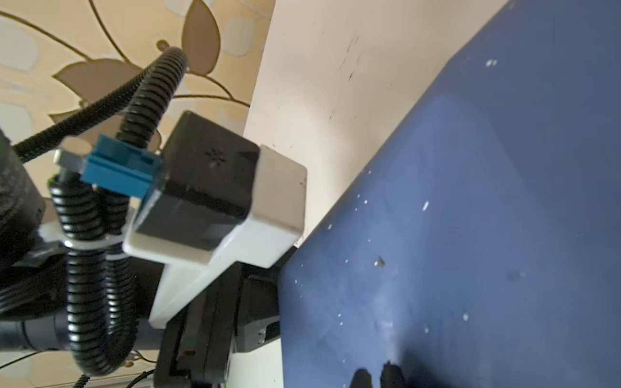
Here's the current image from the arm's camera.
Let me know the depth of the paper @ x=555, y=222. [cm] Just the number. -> 5.5
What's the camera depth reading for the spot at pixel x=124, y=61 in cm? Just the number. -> 58.3
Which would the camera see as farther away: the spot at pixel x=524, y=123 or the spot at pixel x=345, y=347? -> spot at pixel x=345, y=347
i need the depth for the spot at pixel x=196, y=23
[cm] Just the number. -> 58.8
